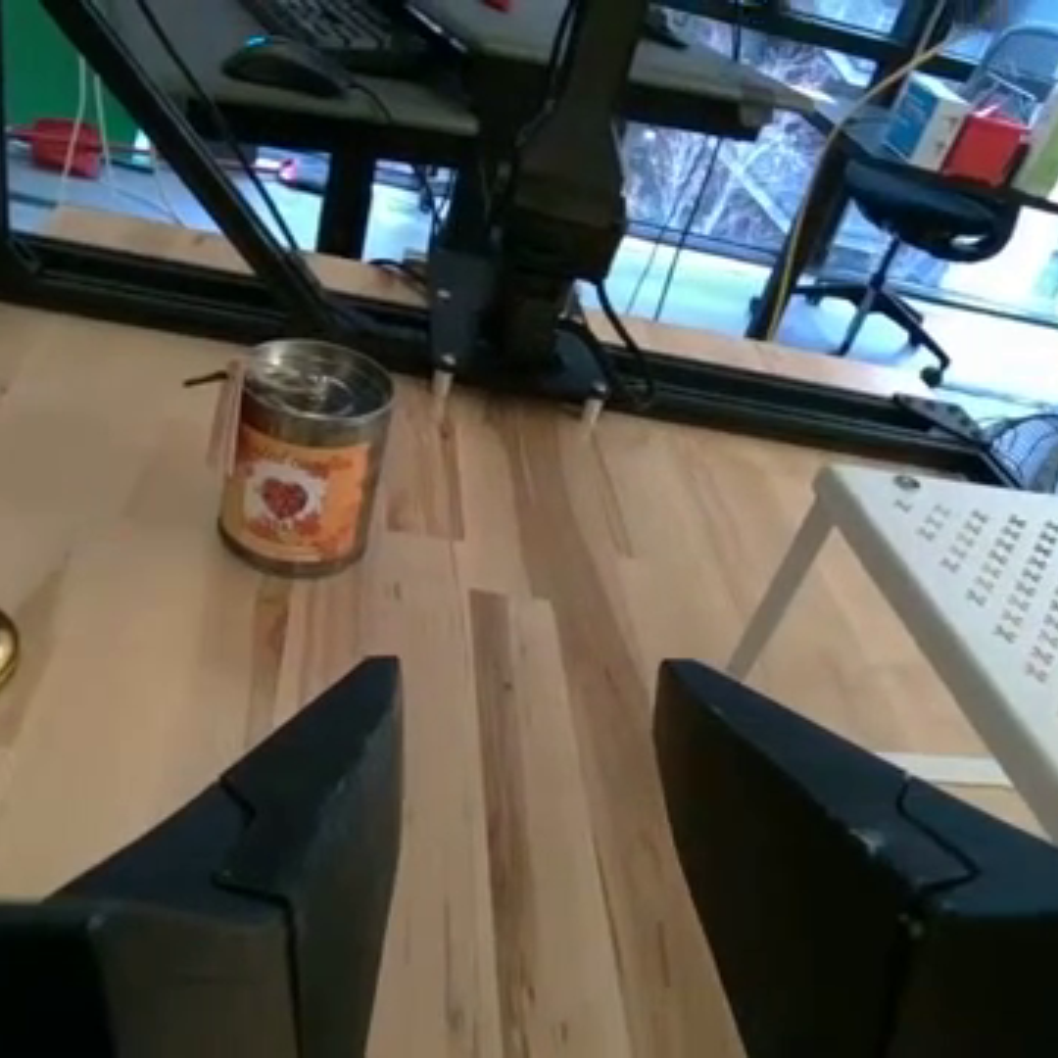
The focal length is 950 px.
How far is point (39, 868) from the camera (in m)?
0.320
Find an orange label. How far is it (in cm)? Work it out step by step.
Pixel: (298, 486)
Opposite edges: (224, 486), (360, 509)
Span in the image = sqrt((360 - 224)^2 + (509 - 486)^2) = 138 px
Physical span ≈ 6.5 cm
Distance = focal length * physical span / span in the image = 950 * 6.5 / 138 = 44.7 cm
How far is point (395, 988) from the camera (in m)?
0.313
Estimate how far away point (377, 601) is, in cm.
46.6
